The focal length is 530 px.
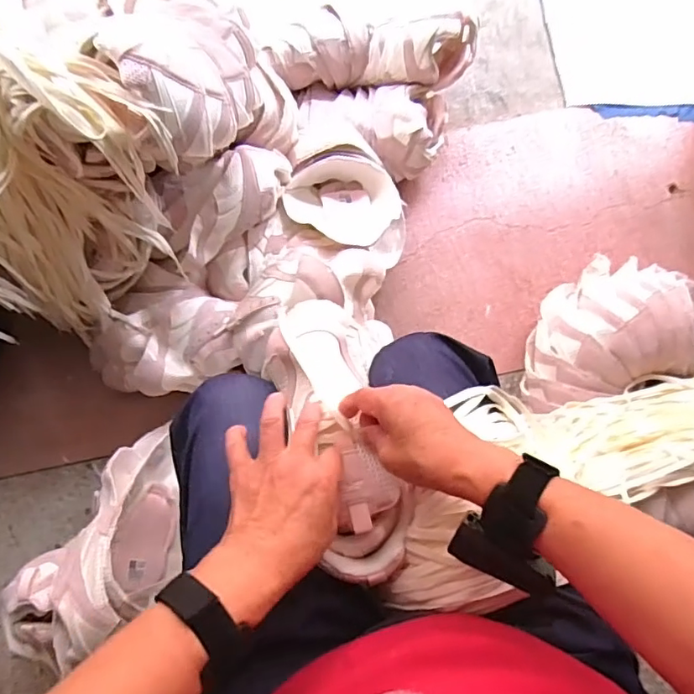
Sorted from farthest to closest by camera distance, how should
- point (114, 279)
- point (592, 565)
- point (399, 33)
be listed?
point (399, 33), point (114, 279), point (592, 565)

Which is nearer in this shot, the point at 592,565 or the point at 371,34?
the point at 592,565

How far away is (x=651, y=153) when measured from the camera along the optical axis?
3.378 feet

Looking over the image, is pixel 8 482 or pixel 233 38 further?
pixel 8 482

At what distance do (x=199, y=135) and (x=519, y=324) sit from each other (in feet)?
2.04

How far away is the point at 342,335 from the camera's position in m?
0.51

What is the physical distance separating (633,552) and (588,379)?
1.797ft

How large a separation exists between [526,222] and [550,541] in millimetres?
804

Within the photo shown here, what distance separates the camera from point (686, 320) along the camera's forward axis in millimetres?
777

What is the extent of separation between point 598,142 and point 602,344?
0.51 metres

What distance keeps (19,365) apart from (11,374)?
0.074 ft

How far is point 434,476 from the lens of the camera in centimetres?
35.4

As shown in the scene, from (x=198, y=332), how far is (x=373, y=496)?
0.44 meters

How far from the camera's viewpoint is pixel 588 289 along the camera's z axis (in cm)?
81.1

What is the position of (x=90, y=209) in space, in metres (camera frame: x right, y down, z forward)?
(-0.341, -0.183, 0.702)

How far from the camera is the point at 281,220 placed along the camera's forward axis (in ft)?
2.82

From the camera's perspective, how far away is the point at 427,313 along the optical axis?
3.134 feet

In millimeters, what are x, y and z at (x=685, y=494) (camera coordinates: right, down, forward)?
(474, 207, 731)

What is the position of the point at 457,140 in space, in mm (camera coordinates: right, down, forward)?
(221, -413, 1050)

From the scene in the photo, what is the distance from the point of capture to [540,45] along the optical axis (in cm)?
113.0

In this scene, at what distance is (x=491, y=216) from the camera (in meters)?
1.00

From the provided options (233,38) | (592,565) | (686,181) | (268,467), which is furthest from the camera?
(686,181)

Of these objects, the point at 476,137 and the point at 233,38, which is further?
the point at 476,137
